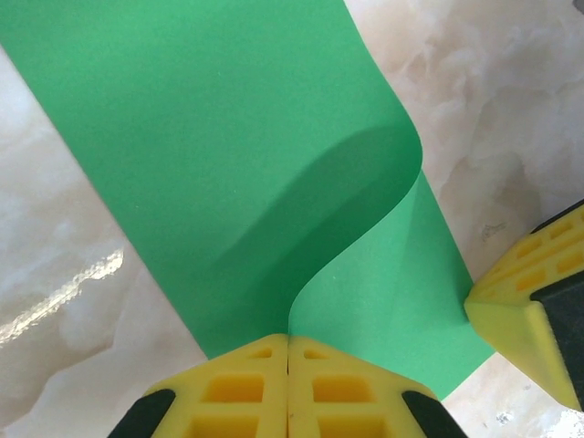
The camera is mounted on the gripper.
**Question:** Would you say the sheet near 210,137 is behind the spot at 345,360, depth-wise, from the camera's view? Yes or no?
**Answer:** Yes

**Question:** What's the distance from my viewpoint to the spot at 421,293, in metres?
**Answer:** Approx. 0.130 metres

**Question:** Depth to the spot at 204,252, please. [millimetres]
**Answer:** Approx. 108 millimetres

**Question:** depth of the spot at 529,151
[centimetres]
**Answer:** Approx. 14.2 centimetres

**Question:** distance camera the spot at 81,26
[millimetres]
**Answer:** Approx. 94 millimetres

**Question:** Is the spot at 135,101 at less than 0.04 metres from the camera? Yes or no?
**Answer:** No

